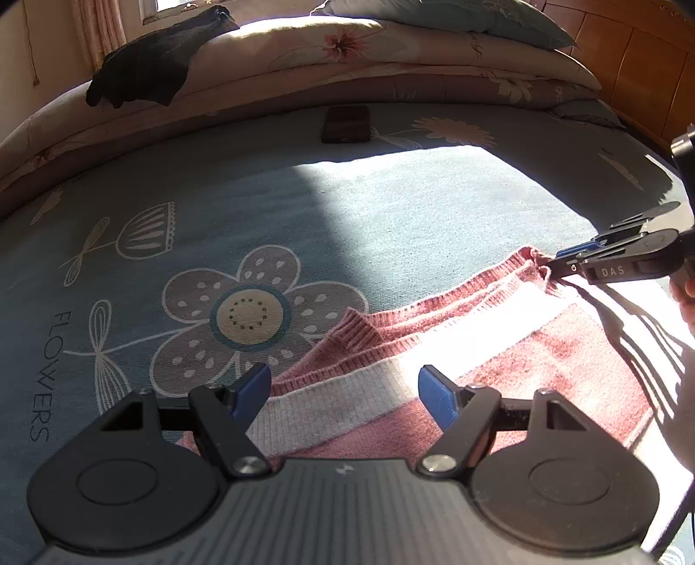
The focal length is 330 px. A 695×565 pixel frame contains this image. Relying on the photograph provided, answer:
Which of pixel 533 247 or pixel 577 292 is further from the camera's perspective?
pixel 533 247

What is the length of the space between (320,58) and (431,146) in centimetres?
29.4

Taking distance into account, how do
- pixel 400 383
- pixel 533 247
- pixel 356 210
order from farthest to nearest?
pixel 356 210
pixel 533 247
pixel 400 383

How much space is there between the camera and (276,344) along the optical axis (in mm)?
229

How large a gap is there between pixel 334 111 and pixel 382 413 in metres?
0.554

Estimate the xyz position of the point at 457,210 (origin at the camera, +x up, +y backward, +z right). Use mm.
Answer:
(91, -331, 124)

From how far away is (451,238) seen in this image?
0.299 m

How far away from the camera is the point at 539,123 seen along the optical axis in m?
0.595

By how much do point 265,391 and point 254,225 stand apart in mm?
216

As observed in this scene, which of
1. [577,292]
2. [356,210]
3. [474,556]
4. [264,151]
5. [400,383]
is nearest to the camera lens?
[474,556]

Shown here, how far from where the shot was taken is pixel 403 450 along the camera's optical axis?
0.154 metres

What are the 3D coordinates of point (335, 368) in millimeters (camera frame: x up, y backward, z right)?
(-48, -204, -6)

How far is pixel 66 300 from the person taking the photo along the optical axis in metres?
0.253

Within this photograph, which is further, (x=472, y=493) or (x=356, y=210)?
(x=356, y=210)

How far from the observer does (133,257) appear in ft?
0.960

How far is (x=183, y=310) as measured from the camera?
0.249 meters

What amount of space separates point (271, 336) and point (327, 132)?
0.379 metres

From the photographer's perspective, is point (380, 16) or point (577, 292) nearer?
point (577, 292)

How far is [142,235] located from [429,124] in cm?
49.0

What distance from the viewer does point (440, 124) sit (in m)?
0.515

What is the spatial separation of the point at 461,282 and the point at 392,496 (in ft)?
0.774

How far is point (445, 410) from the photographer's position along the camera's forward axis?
4.43 inches

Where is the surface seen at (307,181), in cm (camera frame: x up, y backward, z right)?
(13.3, -37.1, -4.4)
